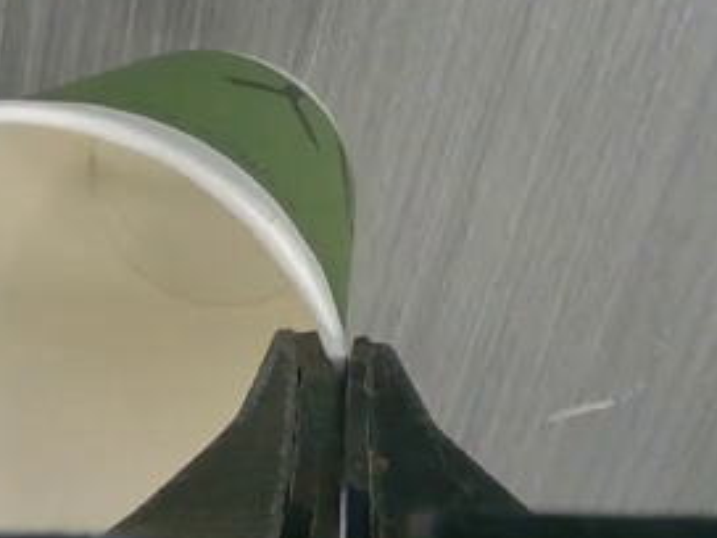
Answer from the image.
The distance between the lens and the spot at pixel (80, 510) is 17.6cm.
The distance between the lens and the spot at pixel (591, 127) is 32.9cm.
The distance between the lens and the spot at pixel (6, 468) is 17.5cm.
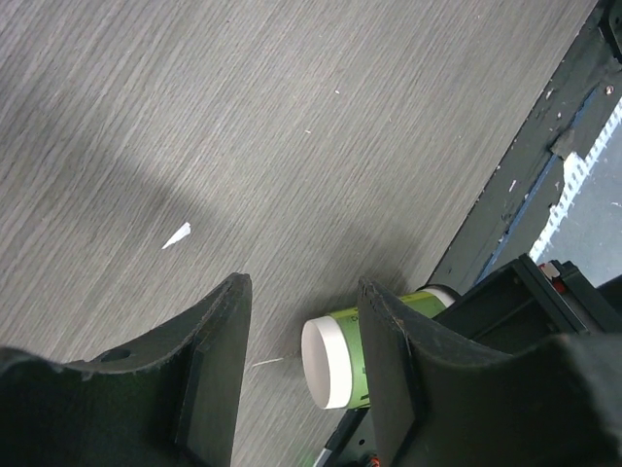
The distance between the lens and the spot at pixel (147, 276) is 23.0cm.
The distance between the lens and the spot at pixel (508, 165) is 35.8cm.
The distance between the lens and the spot at pixel (517, 93) is 34.1cm.
